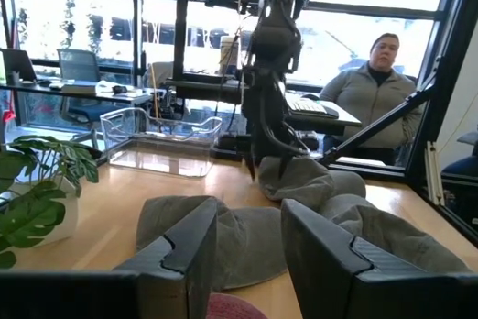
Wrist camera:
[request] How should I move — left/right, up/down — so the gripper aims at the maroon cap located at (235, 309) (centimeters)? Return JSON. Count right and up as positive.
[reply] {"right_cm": -0.1, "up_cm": -15.7}
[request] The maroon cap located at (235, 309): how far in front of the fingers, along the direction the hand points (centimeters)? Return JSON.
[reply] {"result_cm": 10.4}
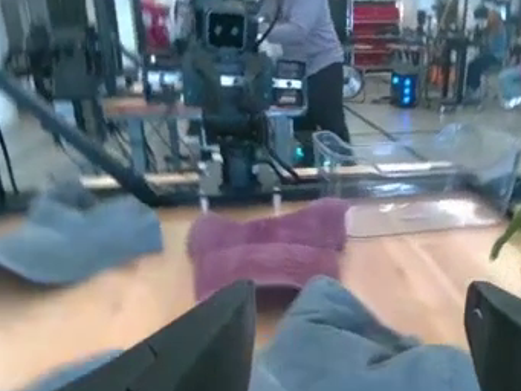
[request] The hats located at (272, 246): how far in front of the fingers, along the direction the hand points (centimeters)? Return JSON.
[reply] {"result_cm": 35.9}
